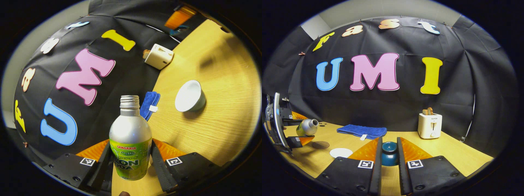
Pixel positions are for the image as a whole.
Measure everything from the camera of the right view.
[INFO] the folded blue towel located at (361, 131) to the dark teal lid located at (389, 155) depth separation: 458 millimeters
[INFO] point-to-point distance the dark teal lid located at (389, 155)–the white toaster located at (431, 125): 406 millimeters
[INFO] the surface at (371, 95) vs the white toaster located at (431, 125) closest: the white toaster located at (431, 125)
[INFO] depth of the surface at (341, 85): 613 millimeters
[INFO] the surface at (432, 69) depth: 540 millimeters
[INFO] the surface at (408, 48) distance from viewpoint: 568 millimeters
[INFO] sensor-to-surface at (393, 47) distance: 590 millimeters
